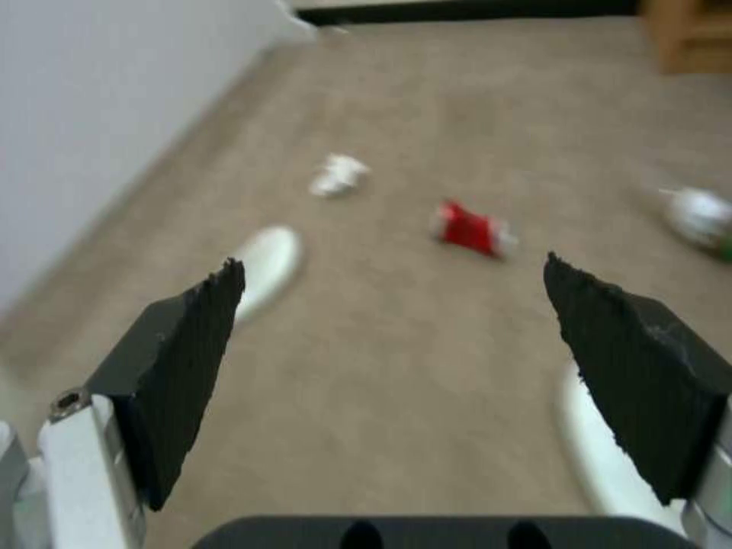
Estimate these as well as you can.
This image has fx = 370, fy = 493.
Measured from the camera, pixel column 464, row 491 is 398 mm away.
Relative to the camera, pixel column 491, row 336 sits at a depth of 504 mm.
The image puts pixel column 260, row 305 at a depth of 588 mm.
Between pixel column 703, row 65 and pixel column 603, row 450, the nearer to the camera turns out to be pixel column 603, row 450.
